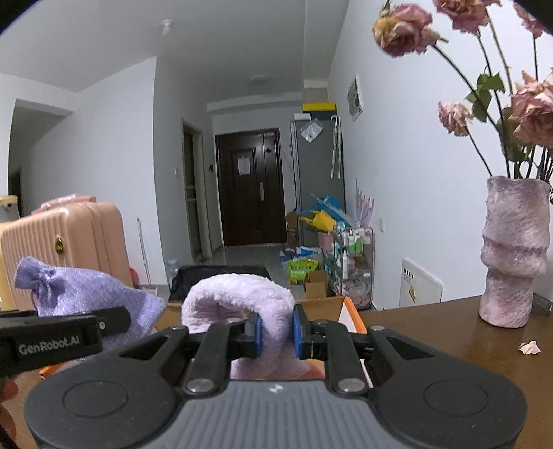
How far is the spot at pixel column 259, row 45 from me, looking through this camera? 229cm
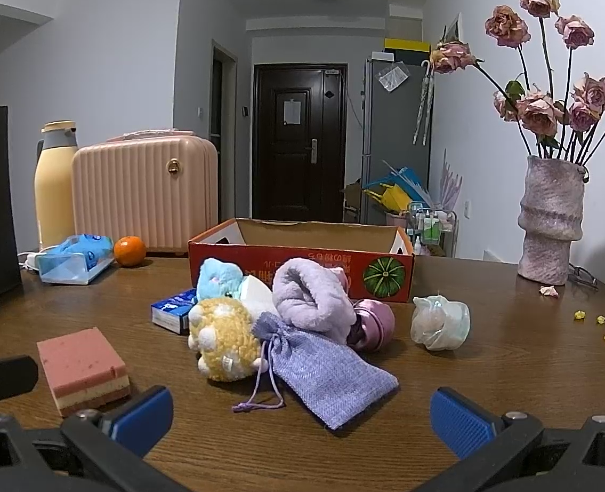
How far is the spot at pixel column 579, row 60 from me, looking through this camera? 81cm
